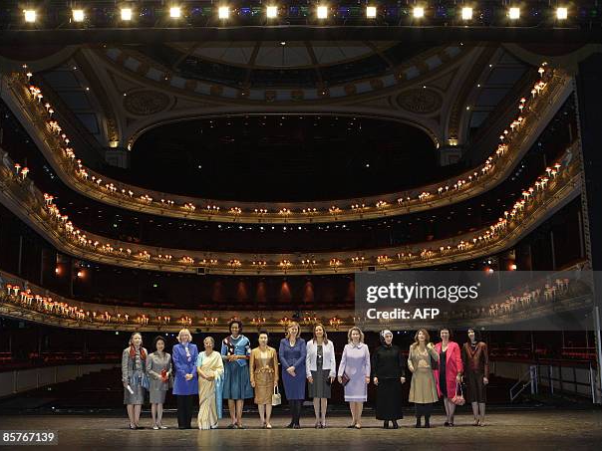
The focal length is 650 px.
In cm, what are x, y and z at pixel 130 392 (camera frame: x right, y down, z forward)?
(-327, 320, 1235)

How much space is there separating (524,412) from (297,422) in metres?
6.40

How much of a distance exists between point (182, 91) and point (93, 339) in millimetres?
16032

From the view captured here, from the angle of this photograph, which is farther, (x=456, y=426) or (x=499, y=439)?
(x=456, y=426)

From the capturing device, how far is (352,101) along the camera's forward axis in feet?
136

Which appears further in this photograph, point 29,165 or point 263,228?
point 263,228

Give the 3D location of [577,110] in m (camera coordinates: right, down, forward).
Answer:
(7.83, -3.27, 18.31)

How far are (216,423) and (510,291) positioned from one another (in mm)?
20333

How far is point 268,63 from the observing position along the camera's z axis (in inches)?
1569

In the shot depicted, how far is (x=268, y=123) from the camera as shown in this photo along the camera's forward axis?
43465mm

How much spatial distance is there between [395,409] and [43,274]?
23.9 m

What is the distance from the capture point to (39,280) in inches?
1201

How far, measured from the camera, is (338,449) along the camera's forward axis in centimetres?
928

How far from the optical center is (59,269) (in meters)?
33.9

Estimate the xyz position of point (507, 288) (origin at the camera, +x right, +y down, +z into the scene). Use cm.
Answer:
(1017, 309, 3181)

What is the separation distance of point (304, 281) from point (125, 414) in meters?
26.6

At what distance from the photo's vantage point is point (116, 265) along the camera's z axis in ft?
119

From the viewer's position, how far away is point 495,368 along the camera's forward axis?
32140 millimetres

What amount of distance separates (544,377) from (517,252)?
938 cm

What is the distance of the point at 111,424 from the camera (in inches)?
526

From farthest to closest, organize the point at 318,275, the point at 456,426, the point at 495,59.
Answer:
the point at 318,275
the point at 495,59
the point at 456,426

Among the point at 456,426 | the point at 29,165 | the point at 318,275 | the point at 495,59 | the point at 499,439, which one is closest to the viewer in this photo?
the point at 499,439

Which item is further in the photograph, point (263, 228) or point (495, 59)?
point (263, 228)
